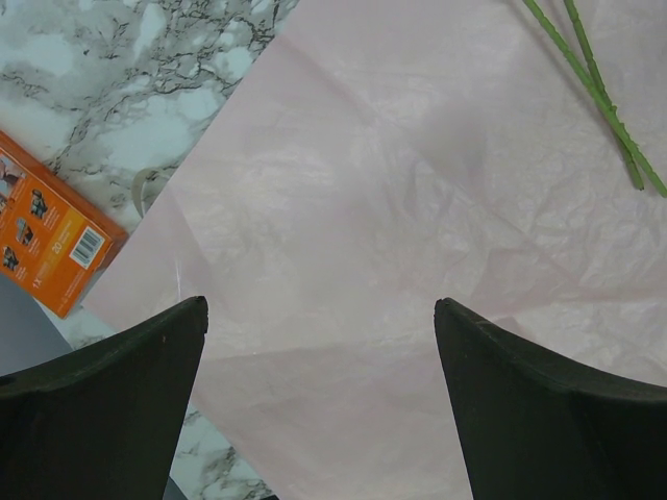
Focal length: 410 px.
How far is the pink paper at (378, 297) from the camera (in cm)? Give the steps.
Actual span ~ 37.8 cm
Endpoints: (234, 444), (582, 92)
Span in pixels = sqrt((582 - 234)**2 + (444 - 92)**2) = 495 px
Distance from the camera = focal length * actual span / span in pixels = 410 * 37.8 / 495 = 31.3 cm
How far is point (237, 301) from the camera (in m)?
0.36
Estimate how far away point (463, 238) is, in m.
0.31
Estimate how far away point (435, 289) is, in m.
0.33
